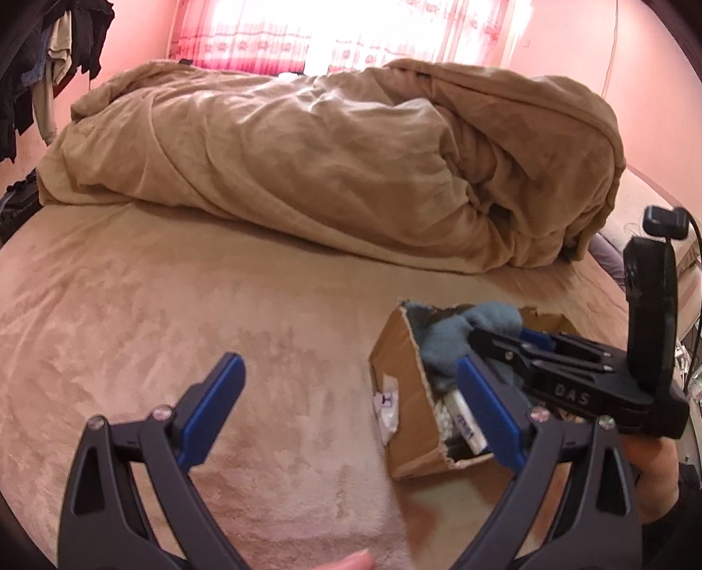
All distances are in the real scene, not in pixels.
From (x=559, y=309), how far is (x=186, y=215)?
654 millimetres

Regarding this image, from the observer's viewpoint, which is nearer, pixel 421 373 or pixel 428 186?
pixel 421 373

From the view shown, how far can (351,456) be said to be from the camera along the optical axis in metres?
0.163

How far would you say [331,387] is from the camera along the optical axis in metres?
0.203

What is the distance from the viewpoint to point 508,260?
1.505 ft

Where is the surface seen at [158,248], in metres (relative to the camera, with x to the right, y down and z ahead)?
(-0.234, -0.043, 0.267)

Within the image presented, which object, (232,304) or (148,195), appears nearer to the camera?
(232,304)

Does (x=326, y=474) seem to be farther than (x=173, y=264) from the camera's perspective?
No

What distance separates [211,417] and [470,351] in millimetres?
166

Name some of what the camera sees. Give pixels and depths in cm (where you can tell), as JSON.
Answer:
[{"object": "bright curtained window", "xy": [350, 28]}, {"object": "rumpled tan duvet", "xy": [329, 152], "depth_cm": 29.8}]

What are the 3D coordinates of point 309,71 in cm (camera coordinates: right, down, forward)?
(-36.9, -190.8, 185.3)

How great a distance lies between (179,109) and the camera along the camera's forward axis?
275mm

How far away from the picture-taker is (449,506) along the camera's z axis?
0.142 meters

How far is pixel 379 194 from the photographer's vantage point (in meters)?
0.308

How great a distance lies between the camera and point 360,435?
0.177 meters

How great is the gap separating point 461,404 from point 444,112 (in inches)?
15.71

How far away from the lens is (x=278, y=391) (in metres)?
0.189

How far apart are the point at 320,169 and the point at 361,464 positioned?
297 mm
